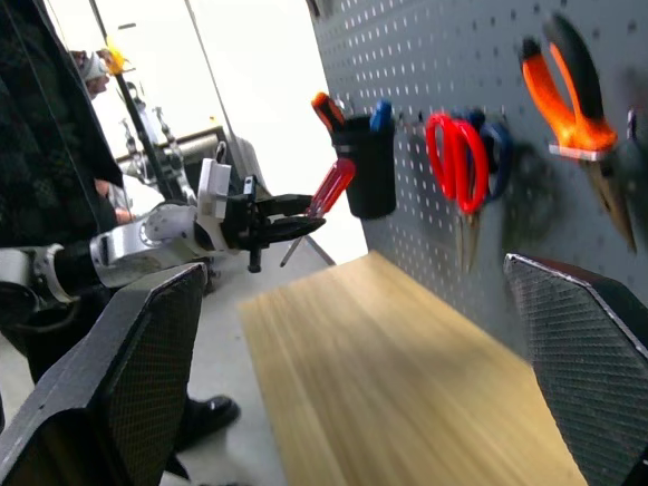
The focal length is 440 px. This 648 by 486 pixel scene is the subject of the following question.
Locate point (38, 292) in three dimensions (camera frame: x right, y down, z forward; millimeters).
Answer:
(-328, 57, 498)

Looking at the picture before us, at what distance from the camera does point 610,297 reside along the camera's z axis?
0.07m

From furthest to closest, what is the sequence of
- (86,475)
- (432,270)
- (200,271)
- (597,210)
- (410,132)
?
1. (432,270)
2. (410,132)
3. (597,210)
4. (200,271)
5. (86,475)

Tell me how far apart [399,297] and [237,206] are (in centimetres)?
32.3

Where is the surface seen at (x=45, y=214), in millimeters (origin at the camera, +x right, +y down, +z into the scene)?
(-471, -48, 734)

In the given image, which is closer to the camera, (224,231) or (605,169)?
(605,169)

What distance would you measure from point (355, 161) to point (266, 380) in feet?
1.01

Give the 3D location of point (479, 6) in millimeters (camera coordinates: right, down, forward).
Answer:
(128, -195, 362)

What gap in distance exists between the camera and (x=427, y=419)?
453 mm

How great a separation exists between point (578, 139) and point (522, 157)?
0.10 metres

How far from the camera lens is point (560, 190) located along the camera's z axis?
34.5 centimetres

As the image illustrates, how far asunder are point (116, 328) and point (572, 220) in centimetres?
35.6

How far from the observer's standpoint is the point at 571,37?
9.73 inches

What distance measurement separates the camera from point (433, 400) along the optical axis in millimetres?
473

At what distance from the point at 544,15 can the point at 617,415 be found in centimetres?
32.2

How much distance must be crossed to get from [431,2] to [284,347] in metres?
0.47

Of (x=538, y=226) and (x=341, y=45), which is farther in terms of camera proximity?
(x=341, y=45)

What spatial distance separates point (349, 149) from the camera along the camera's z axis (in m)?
0.48

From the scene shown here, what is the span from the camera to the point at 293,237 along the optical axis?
509 millimetres

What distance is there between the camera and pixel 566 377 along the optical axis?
80 millimetres

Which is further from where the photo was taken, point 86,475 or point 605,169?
point 605,169

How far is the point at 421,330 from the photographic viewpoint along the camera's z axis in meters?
0.59

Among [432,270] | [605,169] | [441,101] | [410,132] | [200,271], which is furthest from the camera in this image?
[432,270]
